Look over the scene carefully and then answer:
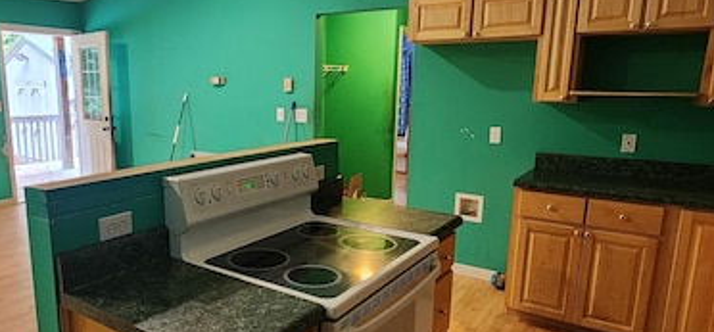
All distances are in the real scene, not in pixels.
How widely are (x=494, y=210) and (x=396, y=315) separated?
7.81ft

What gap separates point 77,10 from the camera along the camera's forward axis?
625 centimetres

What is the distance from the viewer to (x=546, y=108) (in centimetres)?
363

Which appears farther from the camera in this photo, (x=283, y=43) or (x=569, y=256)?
(x=283, y=43)

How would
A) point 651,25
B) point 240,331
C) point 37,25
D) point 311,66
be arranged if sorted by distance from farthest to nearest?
point 37,25
point 311,66
point 651,25
point 240,331

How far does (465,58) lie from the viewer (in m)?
3.83

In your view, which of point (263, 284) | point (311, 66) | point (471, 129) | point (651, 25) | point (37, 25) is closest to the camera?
point (263, 284)

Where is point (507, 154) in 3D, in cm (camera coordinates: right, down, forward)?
(100, -7, 381)

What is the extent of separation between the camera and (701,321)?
111 inches

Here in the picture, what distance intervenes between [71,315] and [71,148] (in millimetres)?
7080

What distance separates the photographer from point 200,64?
17.4ft

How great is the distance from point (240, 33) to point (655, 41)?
3.28 meters

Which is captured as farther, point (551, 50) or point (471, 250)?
point (471, 250)

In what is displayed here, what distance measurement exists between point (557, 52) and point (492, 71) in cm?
57

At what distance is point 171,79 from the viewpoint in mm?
5577

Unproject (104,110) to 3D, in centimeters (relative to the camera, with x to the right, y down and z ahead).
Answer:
(-298, -66, 600)

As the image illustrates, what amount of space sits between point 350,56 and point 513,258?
3.12 m

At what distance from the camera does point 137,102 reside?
19.5 ft

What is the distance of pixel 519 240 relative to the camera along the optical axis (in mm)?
3180

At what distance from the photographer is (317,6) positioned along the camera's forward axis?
177 inches

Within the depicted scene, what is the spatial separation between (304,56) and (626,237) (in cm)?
285

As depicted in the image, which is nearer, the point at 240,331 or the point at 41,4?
the point at 240,331

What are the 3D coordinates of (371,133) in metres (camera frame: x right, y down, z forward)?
(0.13, -0.34, 5.74)
